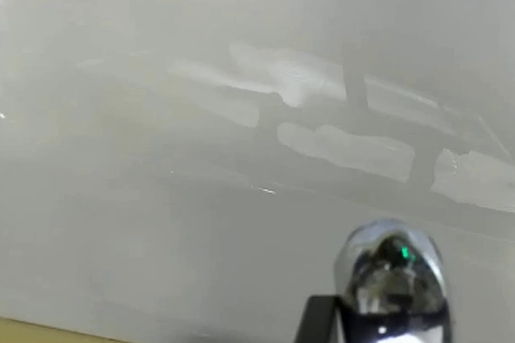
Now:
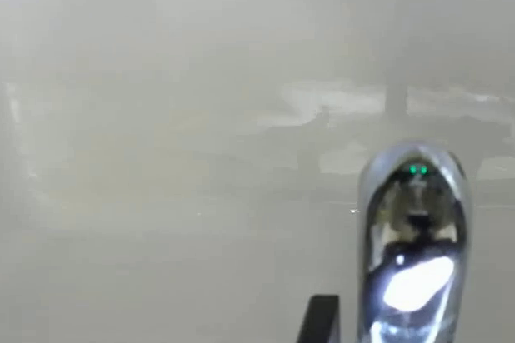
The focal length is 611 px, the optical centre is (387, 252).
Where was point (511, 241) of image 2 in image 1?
[476, 268]
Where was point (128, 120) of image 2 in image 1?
[121, 56]
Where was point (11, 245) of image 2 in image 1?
out of view
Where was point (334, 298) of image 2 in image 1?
on the gripper
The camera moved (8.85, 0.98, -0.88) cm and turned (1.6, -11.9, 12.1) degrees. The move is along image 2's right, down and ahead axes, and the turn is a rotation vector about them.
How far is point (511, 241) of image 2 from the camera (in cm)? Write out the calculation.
Match in image 1: (476, 268)
Lens distortion: small
Without the rotation = (476, 268) rotated by (-1.6, 11.9, -12.1) degrees = (614, 252)
Disparity in x = 614 − 511 = 103 px
Pixels from centre = 614 − 387 = 227 px
Depth = (focal length × move right − pixels from centre × move ahead) / disparity = (611 × 8.85 − 227 × (-0.88)) / 103 = (5407.35 − (-199.76)) / 103 = 5607.11 / 103 = 54.4 cm
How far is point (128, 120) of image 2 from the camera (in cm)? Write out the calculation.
Match in image 1: (121, 56)
Lens distortion: small
Without the rotation = (121, 56) rotated by (-1.6, 11.9, -12.1) degrees = (232, 130)
Disparity in x = 232 − 128 = 104 px
Pixels from centre = 232 − 387 = -155 px
Depth = (focal length × move right − pixels from centre × move ahead) / disparity = (611 × 8.85 − (-155) × (-0.88)) / 104 = (5407.35 − 136.4) / 104 = 5270.95 / 104 = 50.7 cm
